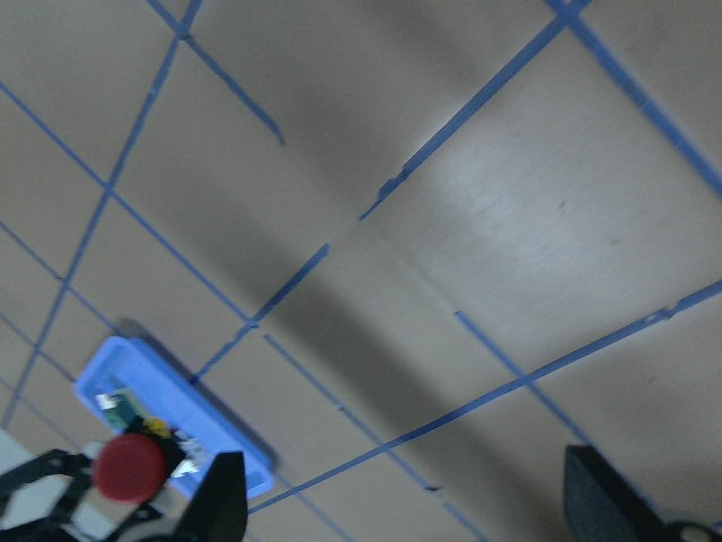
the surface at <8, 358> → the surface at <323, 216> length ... 77.5 cm
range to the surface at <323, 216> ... 55.1 cm
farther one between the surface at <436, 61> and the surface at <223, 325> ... the surface at <223, 325>
